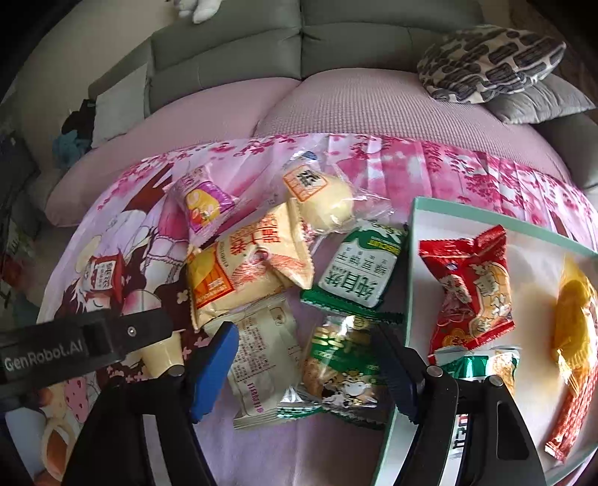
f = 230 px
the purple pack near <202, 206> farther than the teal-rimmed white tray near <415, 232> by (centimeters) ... 4.8
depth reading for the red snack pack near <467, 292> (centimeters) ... 9.6
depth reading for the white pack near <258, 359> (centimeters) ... 12.5
